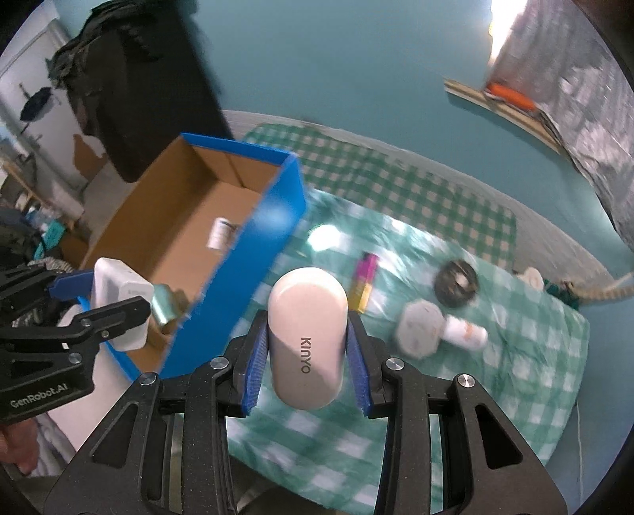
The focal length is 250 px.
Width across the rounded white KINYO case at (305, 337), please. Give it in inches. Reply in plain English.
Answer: The physical width of the rounded white KINYO case at (305, 337) comes out to 1.3 in.
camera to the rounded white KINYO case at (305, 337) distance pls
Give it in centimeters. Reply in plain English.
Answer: The range from the camera to the rounded white KINYO case at (305, 337) is 10.2 cm.
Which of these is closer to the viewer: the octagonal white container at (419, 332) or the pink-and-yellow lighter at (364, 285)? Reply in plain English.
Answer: Between the octagonal white container at (419, 332) and the pink-and-yellow lighter at (364, 285), the one that comes first in depth is the octagonal white container.
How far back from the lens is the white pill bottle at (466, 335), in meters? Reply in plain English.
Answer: In camera coordinates, the white pill bottle at (466, 335) has a depth of 0.224 m.
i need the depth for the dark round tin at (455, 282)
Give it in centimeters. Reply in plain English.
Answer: The camera sees the dark round tin at (455, 282) at a depth of 25.6 cm.
